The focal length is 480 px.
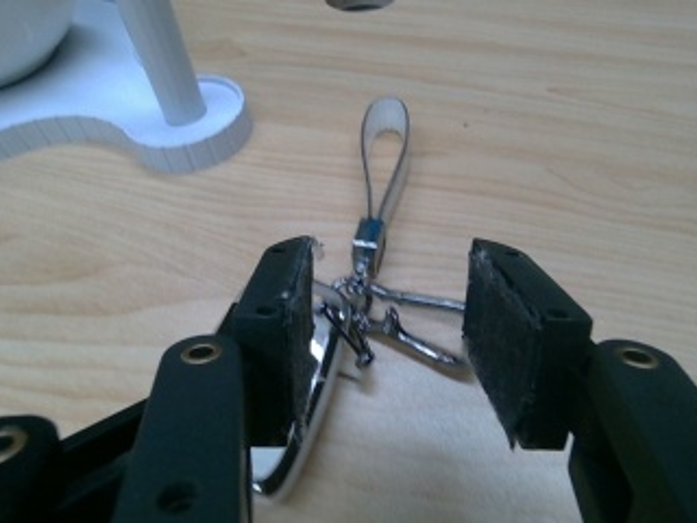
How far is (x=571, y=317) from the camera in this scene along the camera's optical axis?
2.84 inches

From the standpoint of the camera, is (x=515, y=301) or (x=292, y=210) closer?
(x=515, y=301)

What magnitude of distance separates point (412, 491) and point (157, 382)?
3.56 inches

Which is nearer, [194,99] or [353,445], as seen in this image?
[353,445]

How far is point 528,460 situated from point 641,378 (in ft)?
0.262

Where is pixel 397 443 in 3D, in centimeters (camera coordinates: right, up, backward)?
(1.4, -5.3, -13.7)

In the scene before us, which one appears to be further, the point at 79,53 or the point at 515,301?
the point at 79,53

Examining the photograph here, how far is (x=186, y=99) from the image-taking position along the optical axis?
21.4 cm

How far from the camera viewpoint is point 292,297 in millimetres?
82

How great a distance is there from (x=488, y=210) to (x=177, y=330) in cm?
12.7

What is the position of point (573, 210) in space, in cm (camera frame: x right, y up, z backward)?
(9.0, 2.0, -18.8)

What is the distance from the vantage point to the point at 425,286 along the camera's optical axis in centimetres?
17.0

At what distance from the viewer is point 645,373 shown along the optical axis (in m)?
0.064

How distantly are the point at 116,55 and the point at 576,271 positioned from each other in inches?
10.42

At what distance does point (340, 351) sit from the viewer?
0.476ft

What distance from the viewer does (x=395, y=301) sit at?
165 millimetres

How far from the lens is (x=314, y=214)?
196mm
